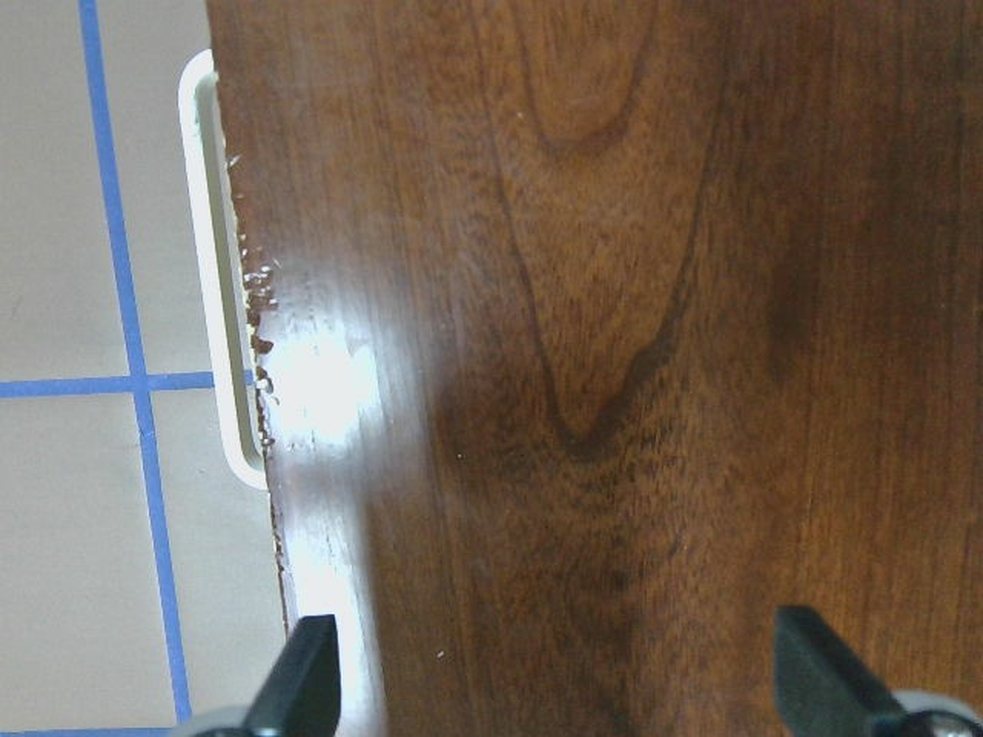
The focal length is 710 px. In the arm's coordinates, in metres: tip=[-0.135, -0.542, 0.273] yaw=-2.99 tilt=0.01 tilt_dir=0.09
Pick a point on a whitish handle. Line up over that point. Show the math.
Whitish handle: pixel (214, 277)
Spot straight below the gripper: (537, 517)
Gap right in the image ~ -0.136 m
Gap up in the image ~ 0.085 m
Image right, in the arm's axes = (cos(yaw), sin(yaw)) = (cos(-2.99), sin(-2.99)) = (-0.989, -0.151)
Image up, in the arm's axes = (-sin(yaw), cos(yaw)) = (0.151, -0.989)
Move = gap right * image right + gap up * image up = -0.136 * (-0.989, -0.151) + 0.085 * (0.151, -0.989) = (0.147, -0.064) m
New position = tip + move = (-0.135, -0.542) + (0.147, -0.064) = (0.012, -0.606) m
Distance to move = sqrt(0.147**2 + (-0.064)**2) = 0.160 m
Already lined up (within 0.02 m)? 0.160 >= 0.02, so no
